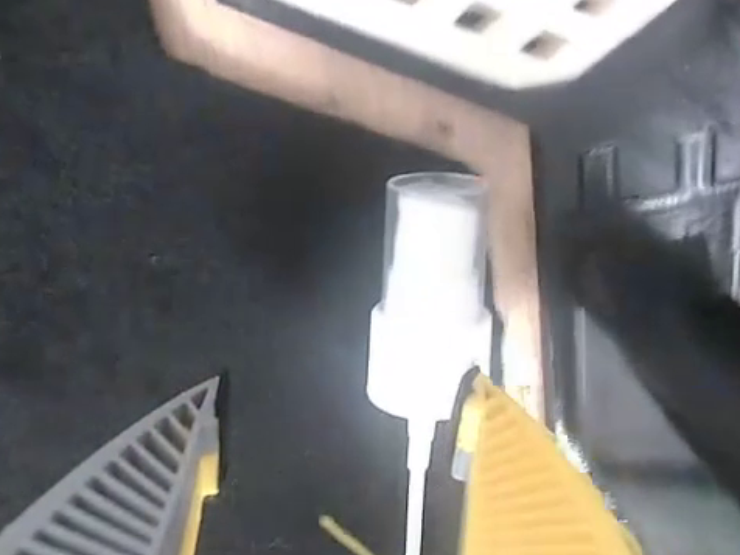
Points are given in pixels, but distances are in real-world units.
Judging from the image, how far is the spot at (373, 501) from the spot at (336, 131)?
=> 82 mm
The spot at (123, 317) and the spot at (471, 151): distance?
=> 81 mm
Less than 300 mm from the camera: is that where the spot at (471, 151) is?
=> yes
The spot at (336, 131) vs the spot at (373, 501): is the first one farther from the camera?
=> no
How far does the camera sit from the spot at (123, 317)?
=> 150 mm
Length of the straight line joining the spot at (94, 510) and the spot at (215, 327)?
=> 62 mm
